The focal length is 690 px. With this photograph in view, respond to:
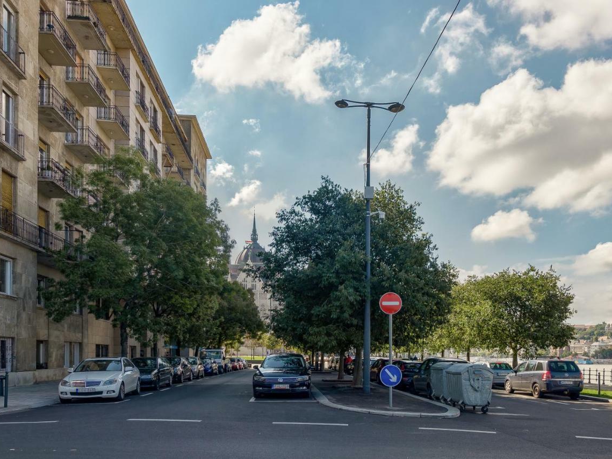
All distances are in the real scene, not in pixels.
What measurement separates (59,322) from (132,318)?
323cm

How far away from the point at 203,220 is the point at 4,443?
2252 cm

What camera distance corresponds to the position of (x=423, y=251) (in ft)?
87.2

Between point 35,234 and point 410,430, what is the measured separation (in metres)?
22.2

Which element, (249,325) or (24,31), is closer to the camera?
(24,31)

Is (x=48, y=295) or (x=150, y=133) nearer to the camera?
(x=48, y=295)

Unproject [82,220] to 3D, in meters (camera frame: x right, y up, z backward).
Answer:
(-9.79, 0.39, -30.33)

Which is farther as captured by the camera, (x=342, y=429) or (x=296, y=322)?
(x=296, y=322)

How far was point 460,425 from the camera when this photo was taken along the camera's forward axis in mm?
14155

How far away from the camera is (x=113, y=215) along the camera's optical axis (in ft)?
105

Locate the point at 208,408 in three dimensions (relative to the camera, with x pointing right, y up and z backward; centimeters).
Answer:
(-246, -454, -1748)

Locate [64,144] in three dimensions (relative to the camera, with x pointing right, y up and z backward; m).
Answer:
(-12.24, 4.31, -35.07)

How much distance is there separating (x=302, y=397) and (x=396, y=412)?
5.94m

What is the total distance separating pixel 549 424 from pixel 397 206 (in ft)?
49.6

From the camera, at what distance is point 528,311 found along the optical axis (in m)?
40.6

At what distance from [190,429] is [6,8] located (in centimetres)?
2146

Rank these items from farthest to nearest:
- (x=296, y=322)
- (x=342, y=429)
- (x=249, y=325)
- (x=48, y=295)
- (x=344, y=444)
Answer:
(x=249, y=325)
(x=48, y=295)
(x=296, y=322)
(x=342, y=429)
(x=344, y=444)

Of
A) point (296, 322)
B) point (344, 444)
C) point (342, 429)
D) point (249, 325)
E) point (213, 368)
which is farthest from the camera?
point (249, 325)

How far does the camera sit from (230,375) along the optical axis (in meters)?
50.1

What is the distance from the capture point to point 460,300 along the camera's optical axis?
157ft

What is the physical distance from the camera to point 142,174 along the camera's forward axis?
1234 inches

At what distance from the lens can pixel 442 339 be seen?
2113 inches

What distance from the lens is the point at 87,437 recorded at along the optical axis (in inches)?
458
